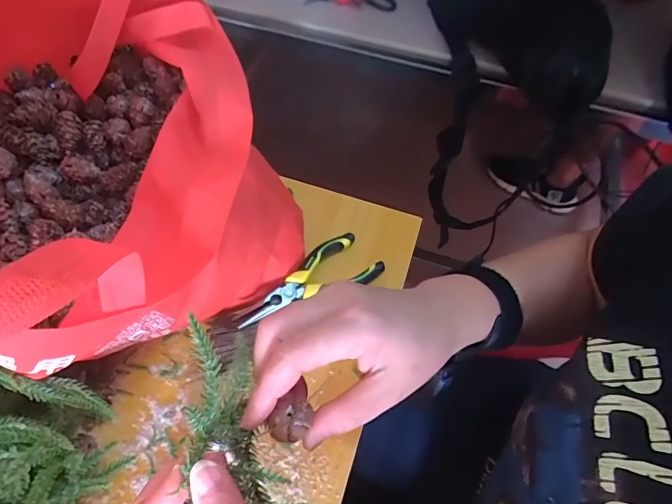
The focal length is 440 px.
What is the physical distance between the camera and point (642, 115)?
1.913ft

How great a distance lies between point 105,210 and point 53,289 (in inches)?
11.08

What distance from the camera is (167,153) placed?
35.3 centimetres

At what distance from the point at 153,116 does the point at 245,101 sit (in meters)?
0.116

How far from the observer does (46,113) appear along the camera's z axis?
1.303ft

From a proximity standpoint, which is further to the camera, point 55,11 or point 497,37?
point 497,37

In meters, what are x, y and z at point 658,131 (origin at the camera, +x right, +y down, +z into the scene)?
(0.410, -0.151, 0.599)

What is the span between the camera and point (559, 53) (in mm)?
618

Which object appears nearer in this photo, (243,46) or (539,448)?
(539,448)

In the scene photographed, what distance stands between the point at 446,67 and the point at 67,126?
0.465m

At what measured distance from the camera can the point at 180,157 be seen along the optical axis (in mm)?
354

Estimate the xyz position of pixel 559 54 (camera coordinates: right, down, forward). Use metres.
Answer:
(0.293, -0.259, 0.619)

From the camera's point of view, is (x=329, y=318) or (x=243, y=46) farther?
(x=243, y=46)

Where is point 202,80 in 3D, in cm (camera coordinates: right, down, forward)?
(-11.5, -14.5, 38.0)

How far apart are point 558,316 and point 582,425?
0.396 ft

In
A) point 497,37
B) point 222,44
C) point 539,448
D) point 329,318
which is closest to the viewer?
point 329,318

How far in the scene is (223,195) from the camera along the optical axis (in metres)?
0.324

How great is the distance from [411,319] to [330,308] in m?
0.043

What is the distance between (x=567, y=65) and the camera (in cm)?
61.6

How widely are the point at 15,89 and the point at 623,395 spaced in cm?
53.9

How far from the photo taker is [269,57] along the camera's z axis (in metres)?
0.678

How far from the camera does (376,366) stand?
227 millimetres

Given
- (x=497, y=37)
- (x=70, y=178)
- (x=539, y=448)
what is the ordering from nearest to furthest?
(x=539, y=448), (x=70, y=178), (x=497, y=37)
